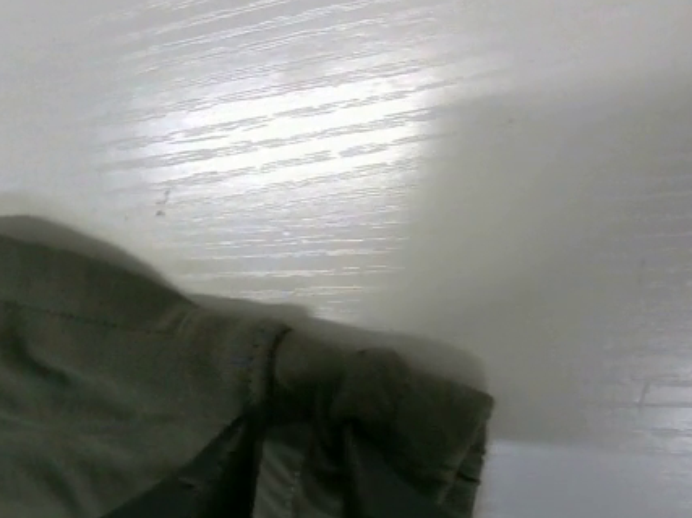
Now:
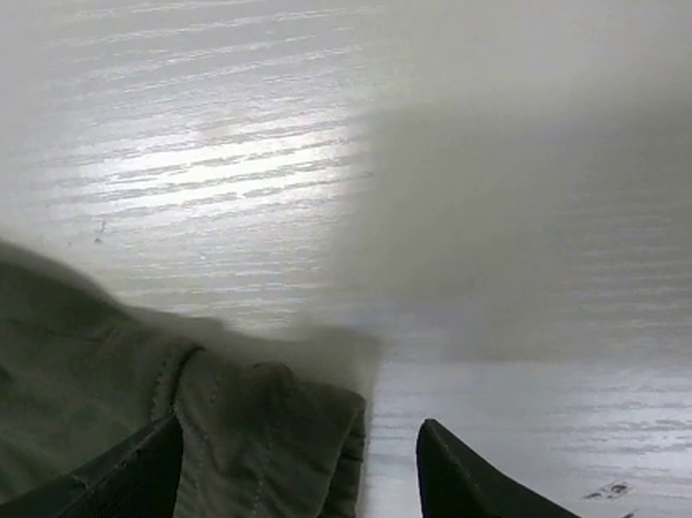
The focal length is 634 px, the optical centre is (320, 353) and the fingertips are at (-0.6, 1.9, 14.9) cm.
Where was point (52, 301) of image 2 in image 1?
[111, 291]
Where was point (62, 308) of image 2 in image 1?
[123, 297]
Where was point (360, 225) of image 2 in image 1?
[479, 193]
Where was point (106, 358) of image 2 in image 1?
[181, 354]
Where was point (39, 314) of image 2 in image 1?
[97, 306]
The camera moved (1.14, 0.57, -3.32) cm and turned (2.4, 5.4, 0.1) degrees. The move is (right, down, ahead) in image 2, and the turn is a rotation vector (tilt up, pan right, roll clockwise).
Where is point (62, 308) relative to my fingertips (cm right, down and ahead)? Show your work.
Same point in image 1: (123, 297)
Lens distortion: small
Without the rotation = (123, 297) rotated by (-2.4, -5.4, -0.1) degrees = (56, 323)
Disparity in y = 323 - 308 = 15 px
Pixels from centre = 323 - 353 = -30 px
Depth = (focal length * move down - pixels from centre * move ahead) / disparity = (634 * 0.57 - (-30) * (-3.32)) / 15 = (361.38 - 99.6) / 15 = 261.78 / 15 = 17.5 cm
Right of the camera = (x - centre x) * depth / focal length = (62 - 320) * 17.5 / 634 = -7.1 cm
Down from the camera = (y - centre y) * depth / focal length = (308 - 353) * 17.5 / 634 = -1.2 cm
From the fingertips = (right, down, depth) - fingertips = (-7.1, -1.2, 17.5) - (-0.6, 1.9, 14.9) = (-6.5, -3.1, 2.6) cm
Between the fingers? no
